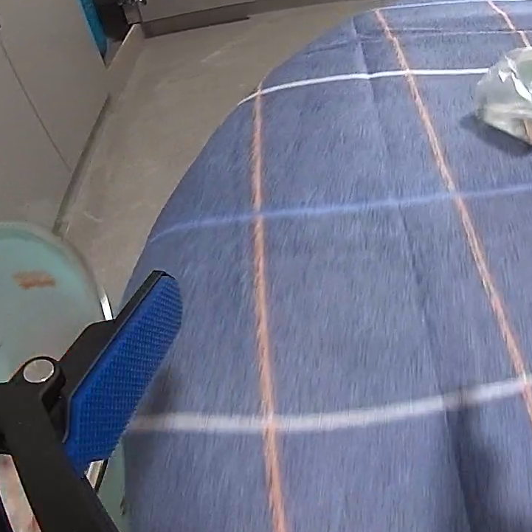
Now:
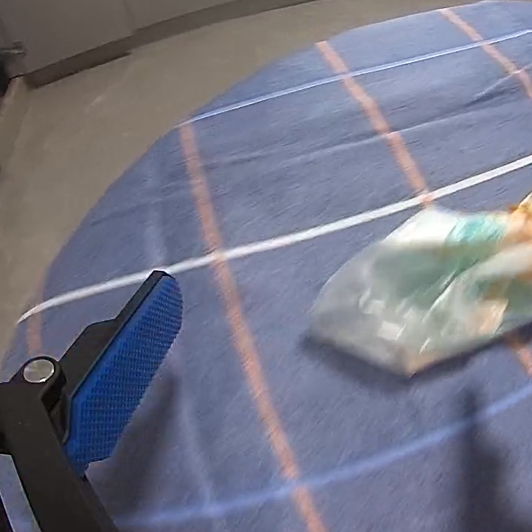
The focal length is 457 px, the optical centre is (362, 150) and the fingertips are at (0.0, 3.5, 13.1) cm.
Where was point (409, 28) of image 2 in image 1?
out of view
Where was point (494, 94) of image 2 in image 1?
out of view
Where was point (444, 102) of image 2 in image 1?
out of view
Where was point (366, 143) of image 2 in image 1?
[501, 33]
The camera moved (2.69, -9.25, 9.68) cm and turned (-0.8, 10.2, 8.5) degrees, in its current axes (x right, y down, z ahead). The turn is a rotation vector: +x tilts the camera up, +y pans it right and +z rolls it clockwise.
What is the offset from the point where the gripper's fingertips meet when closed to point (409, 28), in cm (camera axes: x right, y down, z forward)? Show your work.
Match in image 1: out of view, so can't triangulate
Estimated depth ≈ 28.9 cm
Right of the camera ≈ 3.0 cm
Down from the camera ≈ -8.0 cm
Offset = (right, down, depth) − fingertips = (3.0, -8.0, 28.9) − (0.0, 3.5, 13.1) = (3.0, -11.5, 15.8) cm
Would the fingertips close on that exact spot? no
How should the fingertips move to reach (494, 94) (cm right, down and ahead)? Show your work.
Match in image 1: out of view, so can't triangulate
Estimated depth ≈ 24.0 cm
Right of the camera ≈ 7.1 cm
Down from the camera ≈ -3.0 cm
Offset = (right, down, depth) − fingertips = (7.1, -3.0, 24.0) − (0.0, 3.5, 13.1) = (7.1, -6.5, 10.9) cm
Would the fingertips close on that exact spot? no
